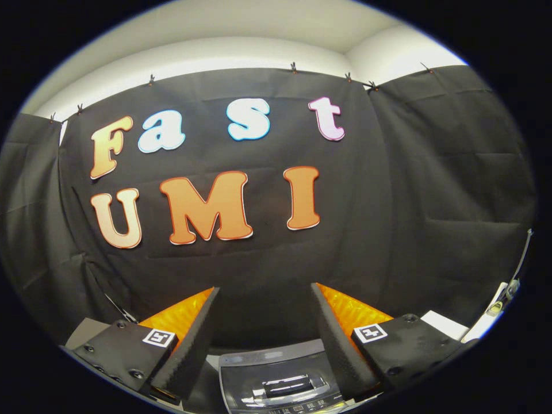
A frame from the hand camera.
- Between the point at (360, 88) and the point at (154, 164), which is further from where the shot was taken?
(A) the point at (154, 164) (B) the point at (360, 88)
- B
- What's the distance from my viewpoint to the point at (314, 189)?
(A) 147 millimetres (B) 268 millimetres (C) 889 millimetres (D) 488 millimetres
- C
- Say whether the point at (374, 156) sits closer to the lens than the point at (125, 192) does.
(A) No (B) Yes
- A
- what is distance of the point at (286, 127) to the camera
(A) 1656 millimetres (B) 3219 millimetres (C) 852 millimetres (D) 438 millimetres
- C
- please estimate depth for the point at (110, 275)
(A) 491 millimetres (B) 721 millimetres
- B
- Give an estimate of the distance between the point at (286, 127) and the point at (110, 275).
(A) 1393 millimetres (B) 605 millimetres (C) 918 millimetres
- A
- Based on this photo, what's the distance between the point at (314, 189) and the point at (154, 164)?
(A) 775 millimetres (B) 187 millimetres (C) 381 millimetres (D) 1578 millimetres
- A
